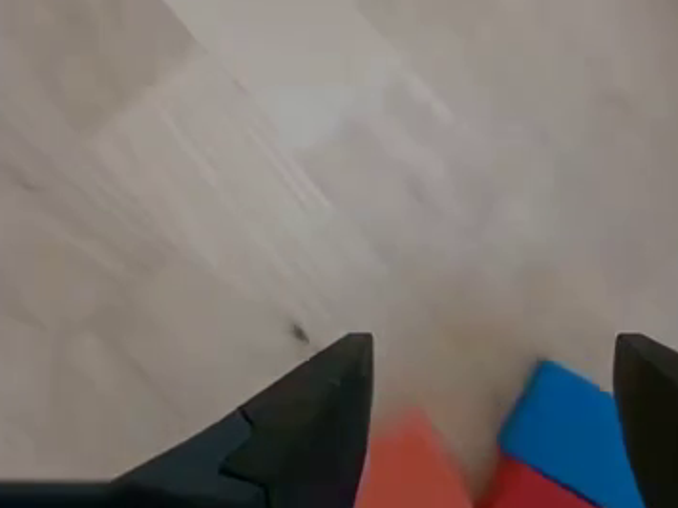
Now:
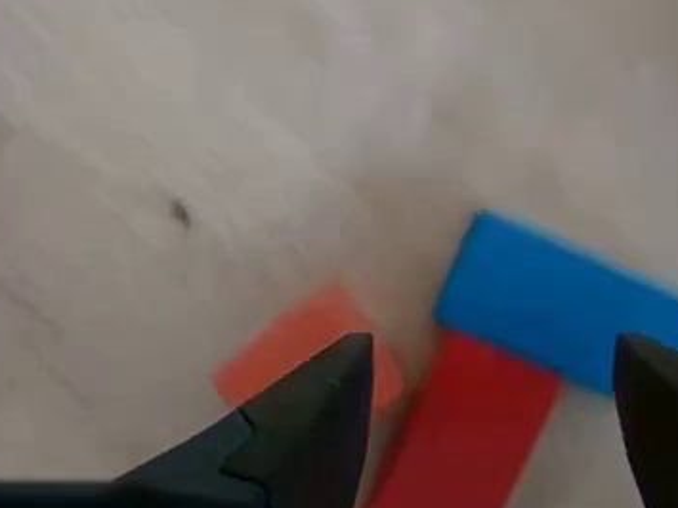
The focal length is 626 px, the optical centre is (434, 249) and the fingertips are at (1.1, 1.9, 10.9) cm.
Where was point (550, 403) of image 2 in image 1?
out of view
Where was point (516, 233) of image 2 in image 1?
[573, 380]
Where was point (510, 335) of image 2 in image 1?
[564, 470]
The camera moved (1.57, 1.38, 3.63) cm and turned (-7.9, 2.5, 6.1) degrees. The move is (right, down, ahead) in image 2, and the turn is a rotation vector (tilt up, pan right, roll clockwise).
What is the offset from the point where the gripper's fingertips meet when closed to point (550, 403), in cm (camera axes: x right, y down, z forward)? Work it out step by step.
Same point in image 1: out of view, so can't triangulate
Depth by eye: about 14.9 cm
Right of the camera = (x - centre x) * depth / focal length = (550 - 434) * 14.9 / 626 = 2.8 cm
Down from the camera = (y - centre y) * depth / focal length = (403 - 249) * 14.9 / 626 = 3.7 cm
Offset = (right, down, depth) - fingertips = (2.8, 3.7, 14.9) - (1.1, 1.9, 10.9) = (1.7, 1.8, 4.0) cm
Between the fingers? no
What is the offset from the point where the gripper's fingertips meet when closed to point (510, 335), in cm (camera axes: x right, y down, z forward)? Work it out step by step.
Same point in image 1: (564, 470)
Lens distortion: small
With the camera's turn undone = (564, 470) rotated by (7.9, -2.5, -6.1) degrees = (549, 363)
Disparity in x = 549 - 510 = 39 px
Pixels from centre = 549 - 434 = 115 px
Depth = (focal length * move right - pixels from centre * move ahead) / disparity = (626 * 1.57 - 115 * 3.63) / 39 = (982.82 - 417.45) / 39 = 565.37 / 39 = 14.5 cm
Right of the camera = (x - centre x) * depth / focal length = (510 - 434) * 14.5 / 626 = 1.8 cm
Down from the camera = (y - centre y) * depth / focal length = (335 - 249) * 14.5 / 626 = 2.0 cm
Offset = (right, down, depth) - fingertips = (1.8, 2.0, 14.5) - (1.1, 1.9, 10.9) = (0.7, 0.1, 3.6) cm
Between the fingers? no
